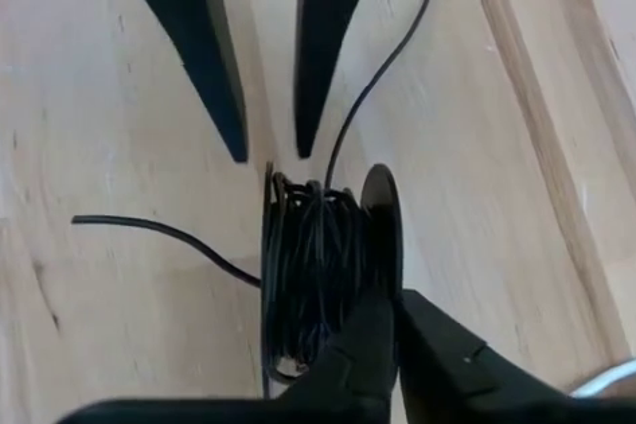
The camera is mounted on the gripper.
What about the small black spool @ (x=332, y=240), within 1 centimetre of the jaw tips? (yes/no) No
